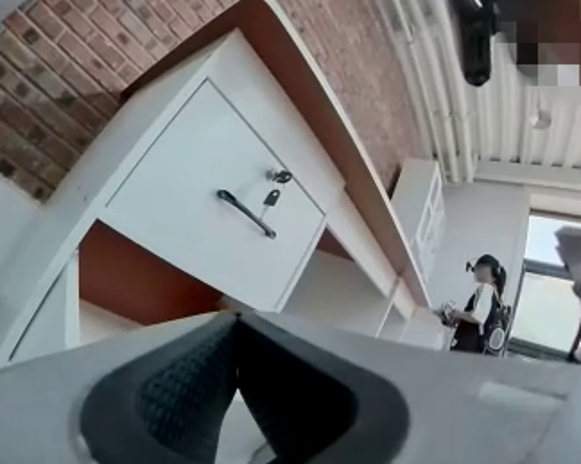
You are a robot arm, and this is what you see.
[request] Depth order question: does pixel (456,65) come after pixel (370,215) going away from the camera? Answer yes or no.
[reply] Yes.
[request] Along the viewing direction, how far away is the curved handle at (244,210)? (in mm) A rough figure will do. Just the number.
[reply] 317
[request] Along the viewing direction, how far away is pixel (246,117)? (in mm) A rough figure will do. Just the number.
[reply] 302
[request] How far from the camera would you say pixel (379,52) is? (in mm) A rough figure will do. Just the number.
[reply] 1630
[request] Which of pixel (343,246) and pixel (196,253) is the camera farther from?
[reply] pixel (343,246)
[request] How far is pixel (110,43) from me, looking through this camera? (in mm) A rough figure will do. Just the number.
[reply] 507
